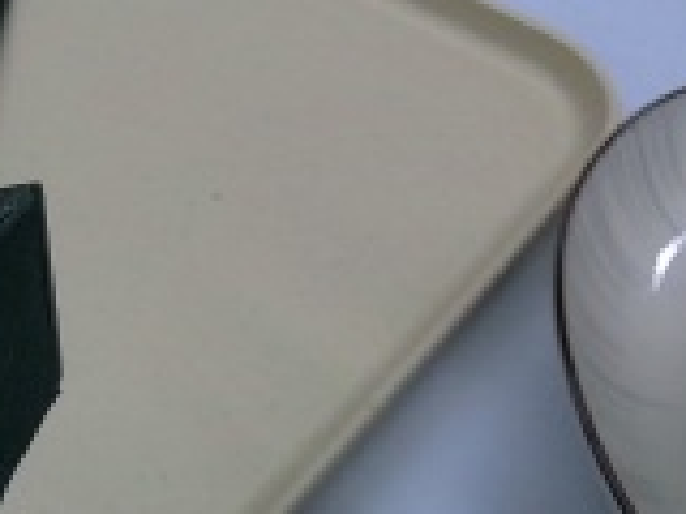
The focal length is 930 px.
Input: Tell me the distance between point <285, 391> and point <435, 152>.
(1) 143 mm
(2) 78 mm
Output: 2
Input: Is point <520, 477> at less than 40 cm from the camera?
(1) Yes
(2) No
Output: 1
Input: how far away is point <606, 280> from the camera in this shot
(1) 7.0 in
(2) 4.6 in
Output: 1
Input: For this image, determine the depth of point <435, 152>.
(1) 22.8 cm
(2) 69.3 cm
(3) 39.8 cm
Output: 1
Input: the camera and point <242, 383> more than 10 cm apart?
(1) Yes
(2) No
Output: 1
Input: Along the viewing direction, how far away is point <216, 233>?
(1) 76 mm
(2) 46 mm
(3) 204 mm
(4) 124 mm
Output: 3
